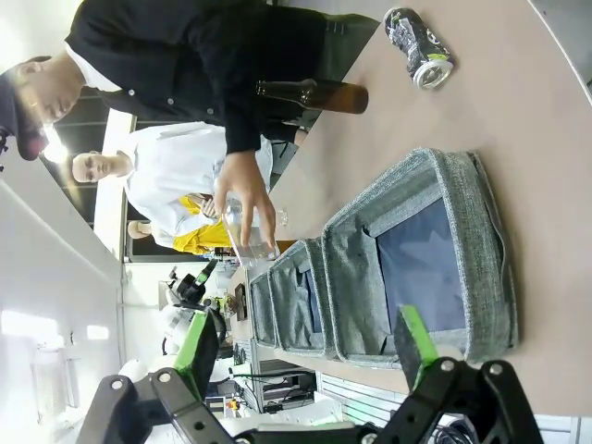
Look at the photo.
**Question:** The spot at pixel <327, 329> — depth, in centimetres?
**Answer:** The camera is 55.5 cm from the spot at pixel <327, 329>.

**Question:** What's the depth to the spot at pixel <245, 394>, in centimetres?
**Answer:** Roughly 230.1 cm from the viewpoint.

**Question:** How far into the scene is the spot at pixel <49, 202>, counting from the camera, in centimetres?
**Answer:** The depth is 269.2 cm.

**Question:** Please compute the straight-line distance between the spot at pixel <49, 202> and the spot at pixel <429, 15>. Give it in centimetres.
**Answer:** About 352.9 cm apart.

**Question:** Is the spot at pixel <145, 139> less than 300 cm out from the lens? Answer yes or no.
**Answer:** yes

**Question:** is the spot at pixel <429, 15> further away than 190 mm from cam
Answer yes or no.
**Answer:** yes

